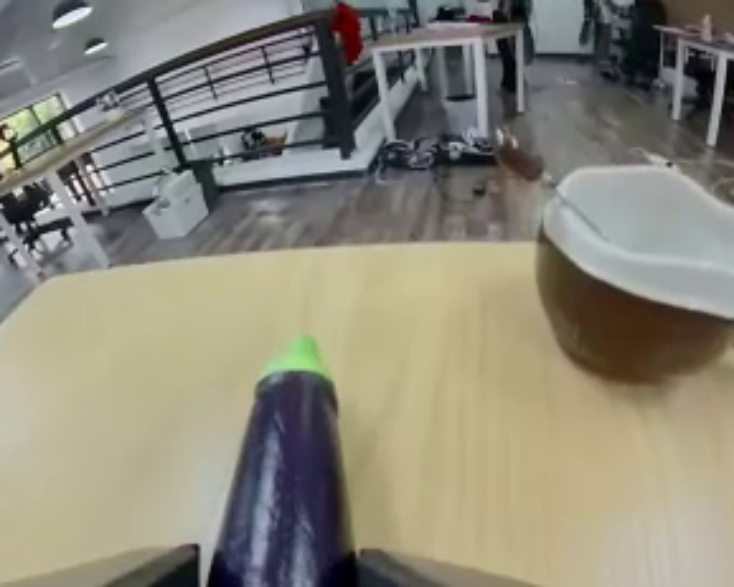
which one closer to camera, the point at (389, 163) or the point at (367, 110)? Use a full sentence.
From the camera's viewpoint, the closer of the point at (389, 163) and the point at (367, 110) is the point at (389, 163).
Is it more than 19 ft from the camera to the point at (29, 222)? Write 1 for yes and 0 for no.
0
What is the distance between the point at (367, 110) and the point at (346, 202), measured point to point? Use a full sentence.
Between the point at (367, 110) and the point at (346, 202), the distance is 4.9 ft.
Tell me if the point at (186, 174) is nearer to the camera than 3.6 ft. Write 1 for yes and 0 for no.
0
